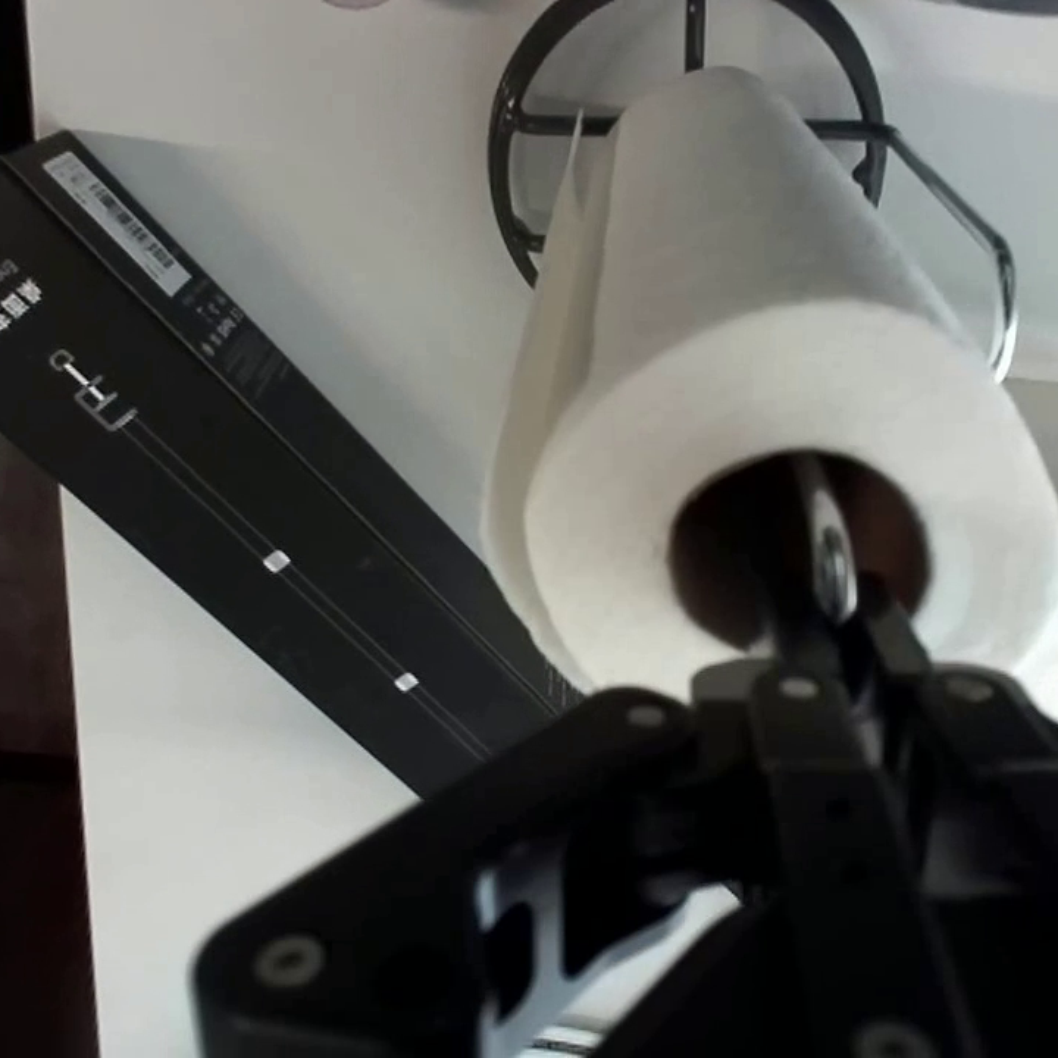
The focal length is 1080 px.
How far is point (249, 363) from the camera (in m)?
0.465
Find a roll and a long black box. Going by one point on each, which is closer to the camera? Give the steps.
Roll: pixel (741, 335), depth ≈ 15.5 cm
Long black box: pixel (49, 299), depth ≈ 41.8 cm
Depths: 15.5 < 41.8
Answer: roll
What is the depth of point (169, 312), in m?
0.435
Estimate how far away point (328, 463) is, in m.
0.478
